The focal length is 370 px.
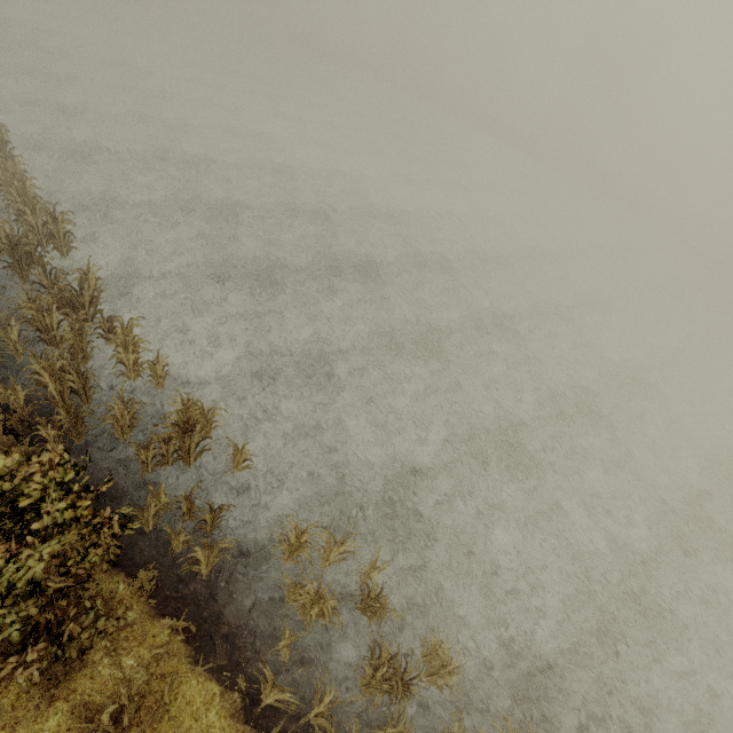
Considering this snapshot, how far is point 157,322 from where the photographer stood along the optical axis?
38.1ft

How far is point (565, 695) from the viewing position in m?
7.95

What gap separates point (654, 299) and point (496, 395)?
2069 centimetres

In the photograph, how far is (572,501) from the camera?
11664mm

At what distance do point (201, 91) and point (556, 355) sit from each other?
32.2 m

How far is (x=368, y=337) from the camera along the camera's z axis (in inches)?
555

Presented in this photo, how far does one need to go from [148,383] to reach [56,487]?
553 centimetres

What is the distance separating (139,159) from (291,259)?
9929 millimetres

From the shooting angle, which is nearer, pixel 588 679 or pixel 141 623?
pixel 141 623

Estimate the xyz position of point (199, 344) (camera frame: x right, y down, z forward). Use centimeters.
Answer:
(-523, -70, 1151)

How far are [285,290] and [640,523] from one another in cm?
1480

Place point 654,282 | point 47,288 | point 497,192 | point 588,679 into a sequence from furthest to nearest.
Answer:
1. point 497,192
2. point 654,282
3. point 47,288
4. point 588,679

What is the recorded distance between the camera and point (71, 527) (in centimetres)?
501

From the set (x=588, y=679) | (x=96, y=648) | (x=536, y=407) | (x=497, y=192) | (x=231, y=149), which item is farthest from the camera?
(x=497, y=192)

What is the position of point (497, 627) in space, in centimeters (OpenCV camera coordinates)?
(304, 603, 848)

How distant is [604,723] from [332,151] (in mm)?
32410

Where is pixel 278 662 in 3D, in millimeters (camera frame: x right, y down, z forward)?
(-1641, 5544, 6863)

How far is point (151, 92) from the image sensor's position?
25.1 meters

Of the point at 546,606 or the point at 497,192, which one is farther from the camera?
the point at 497,192

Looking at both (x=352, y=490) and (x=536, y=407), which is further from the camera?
(x=536, y=407)

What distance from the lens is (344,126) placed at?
112 ft
